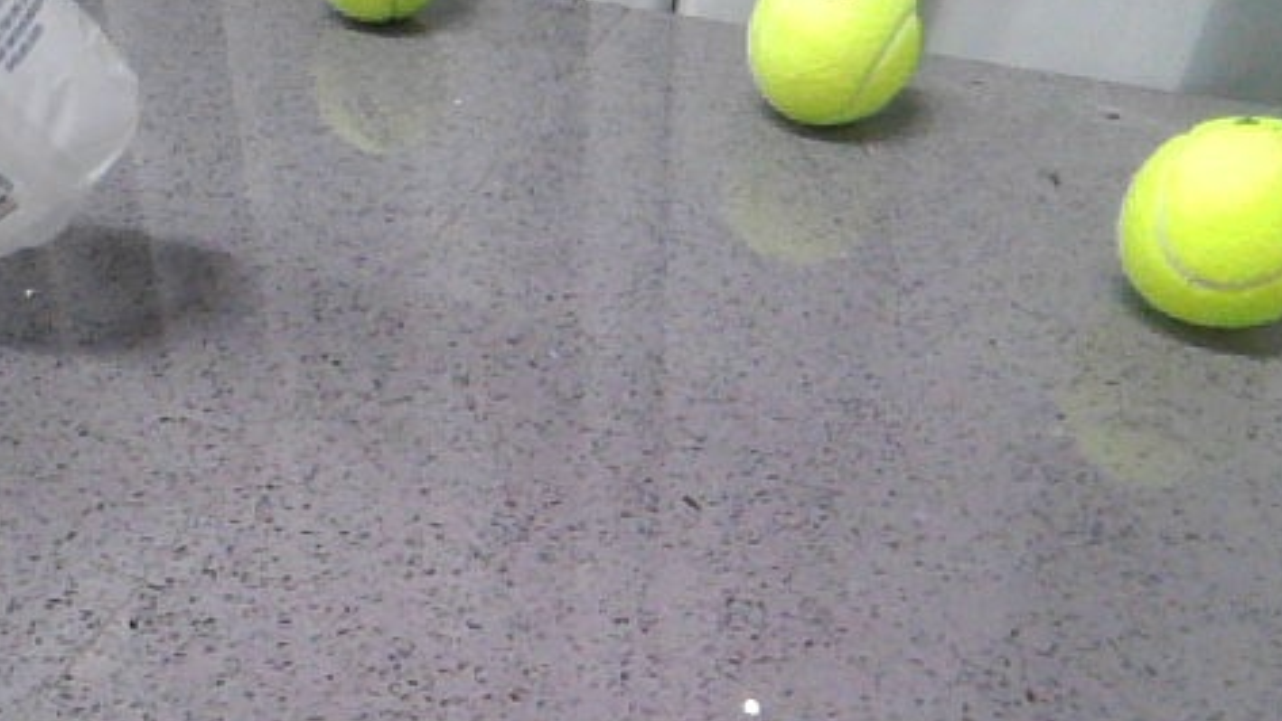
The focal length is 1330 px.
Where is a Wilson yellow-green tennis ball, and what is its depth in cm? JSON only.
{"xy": [1239, 210], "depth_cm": 40.4}
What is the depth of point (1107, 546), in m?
0.358
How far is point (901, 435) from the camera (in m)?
0.394
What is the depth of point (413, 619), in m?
0.329
